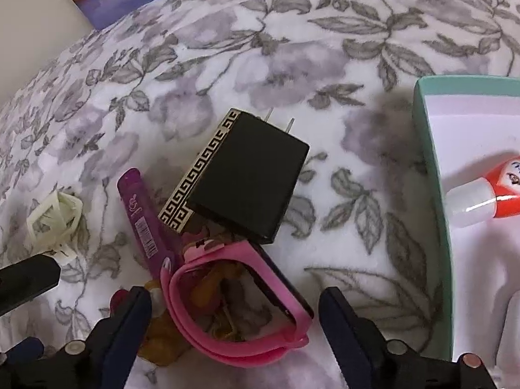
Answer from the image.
### The black plug adapter: how wide, in inches?
1.5

### Which is farther away in this picture, the pink watch or the purple tube?
purple tube

### From the camera, how far is the black plug adapter, in inches?
4.9

### Measure how far the purple tube @ [157, 242] and the pink watch @ [263, 351] are from each other. Report lengths in inches.
3.4

